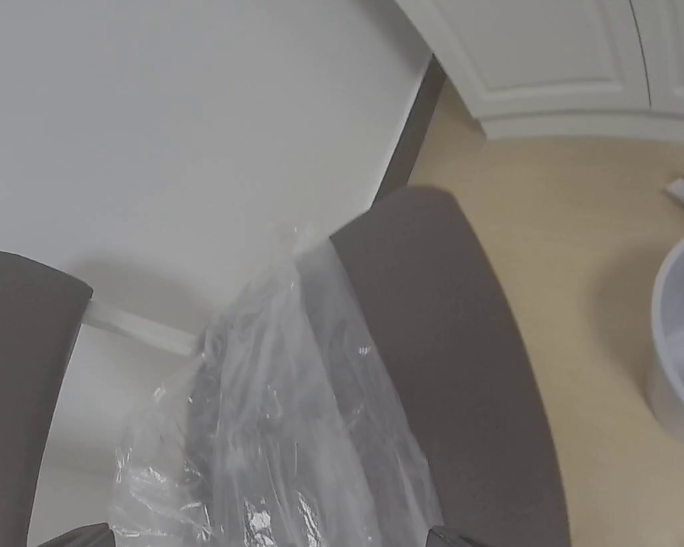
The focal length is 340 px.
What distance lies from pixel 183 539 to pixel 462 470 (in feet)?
0.64

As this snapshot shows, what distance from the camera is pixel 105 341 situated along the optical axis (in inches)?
18.65

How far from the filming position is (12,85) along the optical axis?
35.5 cm

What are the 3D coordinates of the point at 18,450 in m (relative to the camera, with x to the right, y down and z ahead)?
(-0.297, 0.149, 0.199)

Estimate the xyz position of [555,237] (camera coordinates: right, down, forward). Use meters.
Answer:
(0.426, -0.087, 0.668)

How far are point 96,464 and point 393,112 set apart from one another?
1083 mm

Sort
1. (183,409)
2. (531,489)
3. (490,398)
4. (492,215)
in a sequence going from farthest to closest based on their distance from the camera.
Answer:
(492,215), (183,409), (490,398), (531,489)

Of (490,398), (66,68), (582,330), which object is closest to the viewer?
(490,398)

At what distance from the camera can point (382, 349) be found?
0.832 ft

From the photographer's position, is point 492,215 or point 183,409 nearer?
point 183,409

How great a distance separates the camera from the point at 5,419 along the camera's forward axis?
0.20 meters

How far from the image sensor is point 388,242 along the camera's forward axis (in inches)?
11.99

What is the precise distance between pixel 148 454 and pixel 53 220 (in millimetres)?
415

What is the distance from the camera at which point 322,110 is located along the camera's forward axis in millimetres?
771

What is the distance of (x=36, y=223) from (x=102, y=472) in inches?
17.84

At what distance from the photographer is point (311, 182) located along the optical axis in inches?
30.15

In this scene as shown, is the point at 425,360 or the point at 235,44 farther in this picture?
the point at 235,44

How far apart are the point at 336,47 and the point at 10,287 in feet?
2.71

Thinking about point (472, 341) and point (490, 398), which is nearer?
point (490, 398)

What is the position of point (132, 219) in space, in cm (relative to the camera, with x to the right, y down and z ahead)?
(-33.4, -10.3, 50.7)

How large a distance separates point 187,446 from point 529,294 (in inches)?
25.44

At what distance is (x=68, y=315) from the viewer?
0.32 meters

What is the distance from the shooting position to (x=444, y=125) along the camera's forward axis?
40.29 inches
